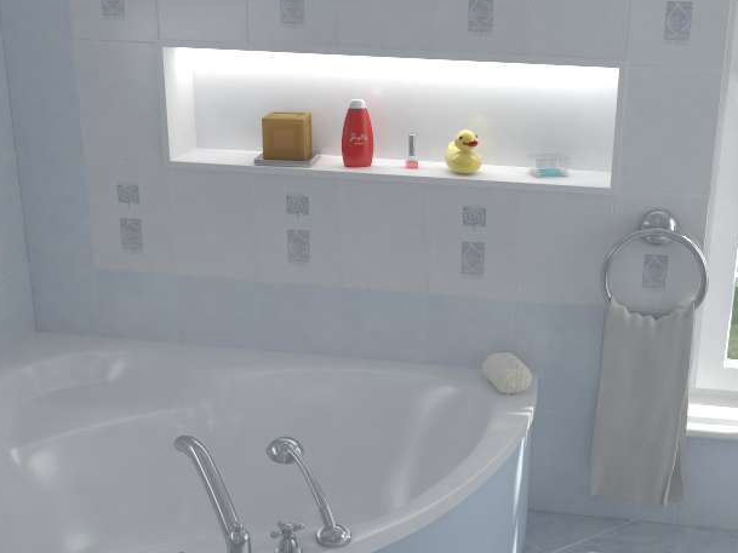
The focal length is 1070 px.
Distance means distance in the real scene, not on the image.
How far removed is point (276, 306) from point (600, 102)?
43.5 inches

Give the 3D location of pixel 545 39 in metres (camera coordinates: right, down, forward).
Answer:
(0.46, -0.62, 2.78)

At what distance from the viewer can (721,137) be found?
2.95 metres

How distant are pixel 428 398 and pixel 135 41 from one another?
4.20 ft

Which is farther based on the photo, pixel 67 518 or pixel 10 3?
pixel 10 3

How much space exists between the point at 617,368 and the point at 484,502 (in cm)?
61

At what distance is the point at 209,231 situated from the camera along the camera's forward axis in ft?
10.4

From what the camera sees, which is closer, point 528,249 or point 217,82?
point 528,249

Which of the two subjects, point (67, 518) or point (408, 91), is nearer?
point (67, 518)

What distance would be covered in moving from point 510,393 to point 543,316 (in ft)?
0.81

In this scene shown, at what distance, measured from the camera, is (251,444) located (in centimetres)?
306

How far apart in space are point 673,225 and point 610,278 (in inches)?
9.0

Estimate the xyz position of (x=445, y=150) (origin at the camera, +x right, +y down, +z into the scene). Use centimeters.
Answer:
(22, -37, 313)

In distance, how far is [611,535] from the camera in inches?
120

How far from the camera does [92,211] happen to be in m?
3.24

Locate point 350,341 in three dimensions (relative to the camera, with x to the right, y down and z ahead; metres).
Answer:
(-0.05, 0.19, 3.18)

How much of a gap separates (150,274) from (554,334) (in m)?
1.21

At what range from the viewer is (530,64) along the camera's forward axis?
118 inches

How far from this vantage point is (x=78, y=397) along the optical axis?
10.3ft

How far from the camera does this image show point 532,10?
2772mm

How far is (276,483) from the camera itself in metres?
3.08
